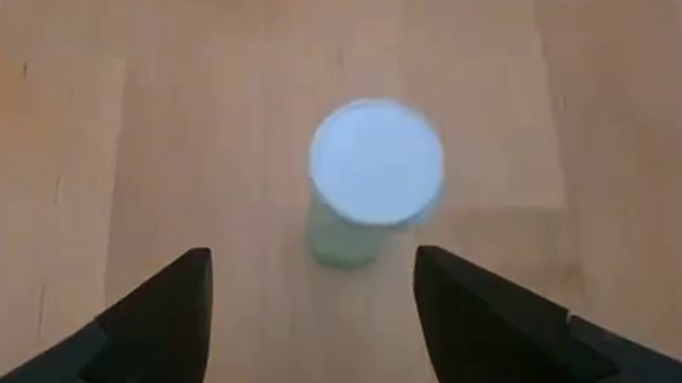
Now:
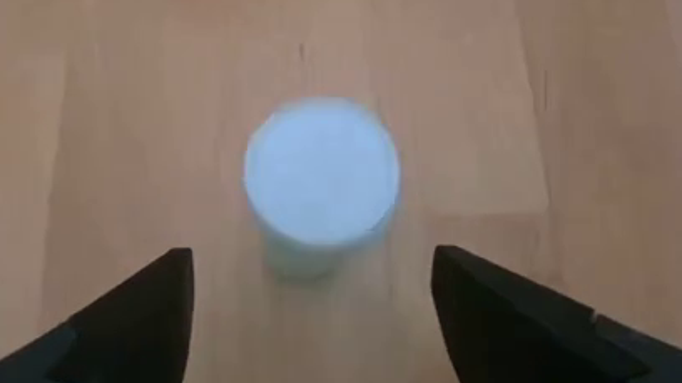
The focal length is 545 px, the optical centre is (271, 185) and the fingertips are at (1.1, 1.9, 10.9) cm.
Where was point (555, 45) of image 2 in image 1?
[571, 50]
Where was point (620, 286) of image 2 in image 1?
[635, 276]
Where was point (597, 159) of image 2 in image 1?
[610, 157]
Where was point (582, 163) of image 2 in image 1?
[596, 160]
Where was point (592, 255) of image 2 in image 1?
[607, 246]
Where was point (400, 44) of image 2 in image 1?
[430, 50]
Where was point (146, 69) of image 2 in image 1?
[197, 76]
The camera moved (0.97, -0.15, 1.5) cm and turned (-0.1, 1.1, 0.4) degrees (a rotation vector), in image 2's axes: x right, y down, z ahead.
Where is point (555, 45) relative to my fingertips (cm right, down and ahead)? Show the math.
In image 1: (571, 50)
Lens distortion: small
Corrected for the turn = (571, 50) rotated by (0.1, -1.1, -0.4) degrees = (557, 48)
Shift in y = 48 - 45 = 3 px, too small to triangulate
Depth by eye ≈ 16.5 cm
Right of the camera = (x - centre x) * depth / focal length = (555 - 271) * 16.5 / 545 = 8.6 cm
Down from the camera = (y - centre y) * depth / focal length = (45 - 185) * 16.5 / 545 = -4.2 cm
From the fingertips = (right, down, depth) - fingertips = (8.6, -4.2, 16.5) - (1.1, 1.9, 10.9) = (7.5, -6.1, 5.6) cm
Would the fingertips close on that exact spot? no
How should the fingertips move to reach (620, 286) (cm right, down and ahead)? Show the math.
In image 1: (635, 276)
Lens distortion: small
Corrected for the turn = (635, 276) rotated by (0.1, -1.1, -0.4) degrees = (621, 271)
Shift in y = 271 - 286 = -15 px
Pixels from centre = 271 - 185 = 86 px
Depth = (focal length * move down - pixels from centre * move ahead) / shift = (545 * (-0.15) - 86 * 1.5) / (-15) = (-81.75 - 129) / (-15) = -210.75 / (-15) = 14.1 cm
Right of the camera ≈ 9.2 cm
Down from the camera ≈ 2.7 cm
From the fingertips = (right, down, depth) - fingertips = (9.2, 2.7, 14.1) - (1.1, 1.9, 10.9) = (8.1, 0.8, 3.2) cm
Would the fingertips close on that exact spot? no
